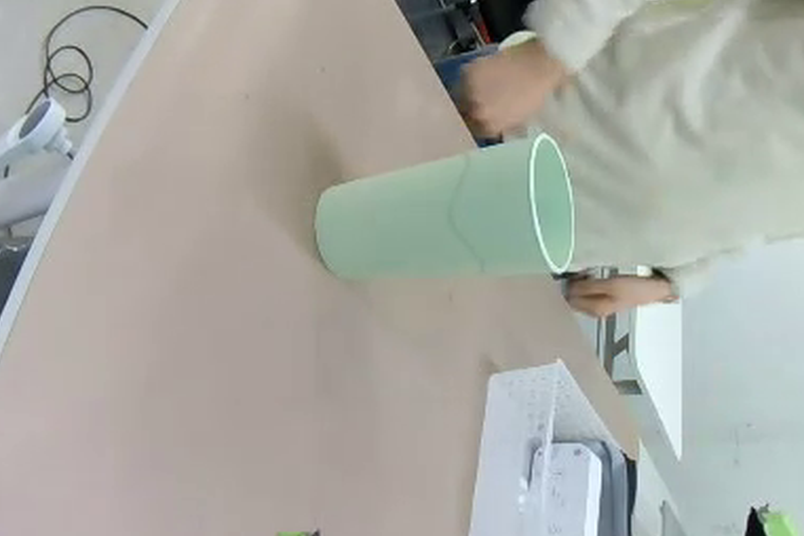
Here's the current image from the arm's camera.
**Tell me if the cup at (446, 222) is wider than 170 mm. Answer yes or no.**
No

